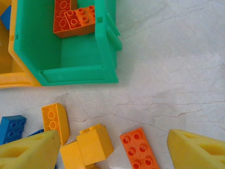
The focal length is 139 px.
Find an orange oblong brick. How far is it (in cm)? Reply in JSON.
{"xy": [138, 149], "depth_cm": 17.2}
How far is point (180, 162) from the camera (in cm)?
7.6
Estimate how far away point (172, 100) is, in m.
0.177
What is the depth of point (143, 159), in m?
0.172
